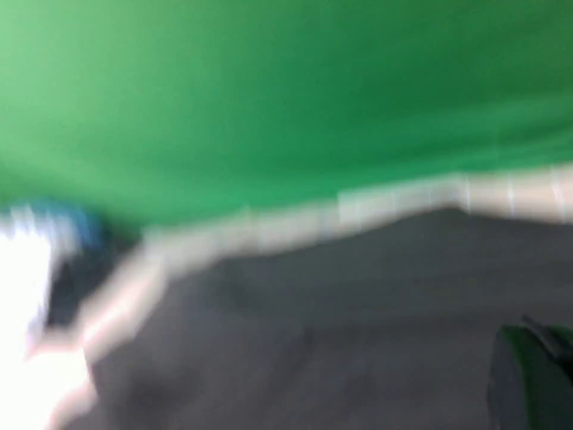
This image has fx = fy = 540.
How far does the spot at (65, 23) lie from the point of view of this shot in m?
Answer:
About 0.609 metres
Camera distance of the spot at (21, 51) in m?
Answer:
About 0.638 metres
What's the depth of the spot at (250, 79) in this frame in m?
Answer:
About 0.614 metres
